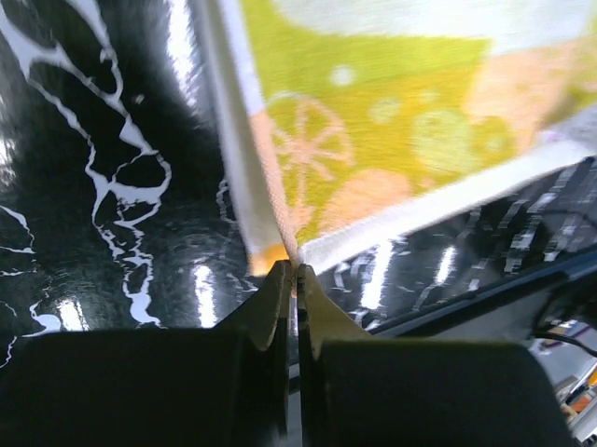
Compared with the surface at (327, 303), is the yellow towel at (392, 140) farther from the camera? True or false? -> true
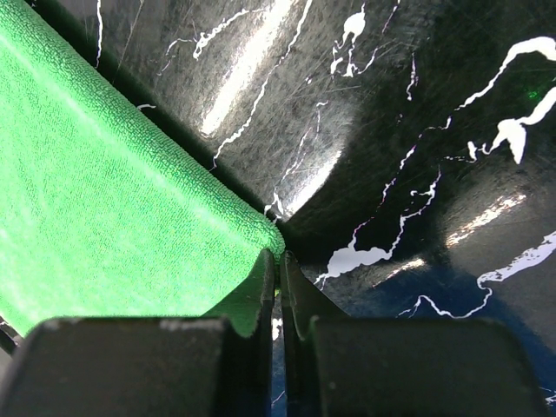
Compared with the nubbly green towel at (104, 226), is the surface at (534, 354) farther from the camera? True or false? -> false
